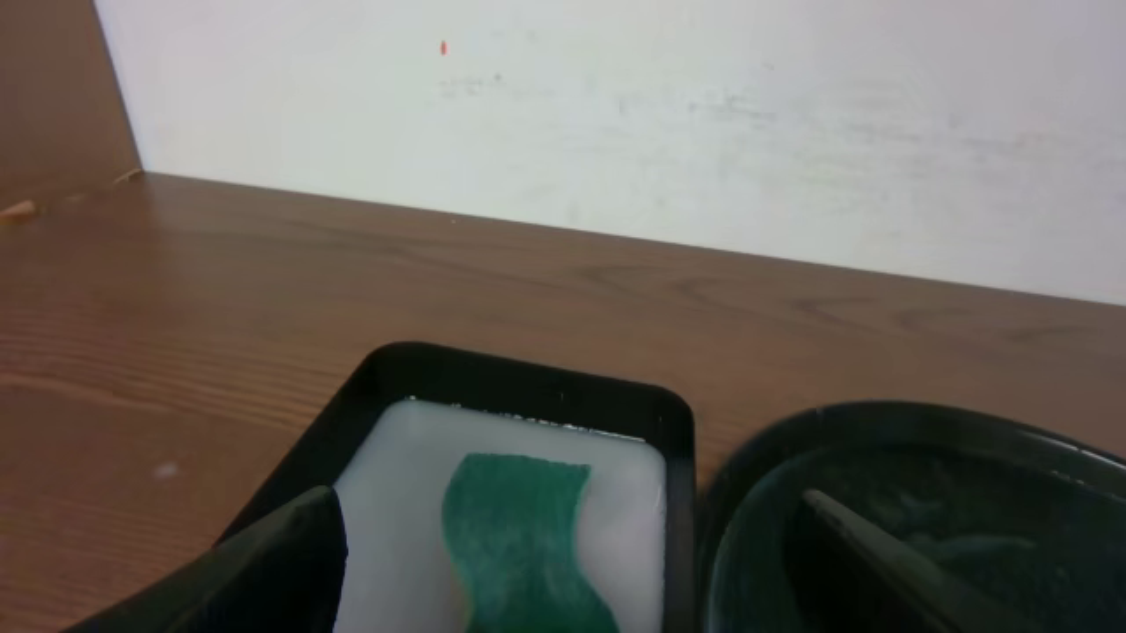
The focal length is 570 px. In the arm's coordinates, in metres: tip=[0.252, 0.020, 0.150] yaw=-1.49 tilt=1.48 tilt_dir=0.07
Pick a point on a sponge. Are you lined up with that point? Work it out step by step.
Sponge: at (523, 535)
Where the gripper would land, going straight down: below the image
Gap right in the image ≈ -0.004 m
Gap up in the image ≈ 0.097 m
Image right, in the arm's axes = (cos(yaw), sin(yaw)) = (cos(-1.49), sin(-1.49)) = (0.081, -0.997)
Image up, in the arm's axes = (-sin(yaw), cos(yaw)) = (0.997, 0.081)
Move = gap right * image right + gap up * image up = -0.004 * (0.081, -0.997) + 0.097 * (0.997, 0.081) = (0.096, 0.012) m
New position = tip + move = (0.252, 0.020) + (0.096, 0.012) = (0.348, 0.032) m
Distance to move = sqrt(0.096^2 + 0.012^2) = 0.097 m
Lined up (within 0.02 m)? 0.097 >= 0.02, so no
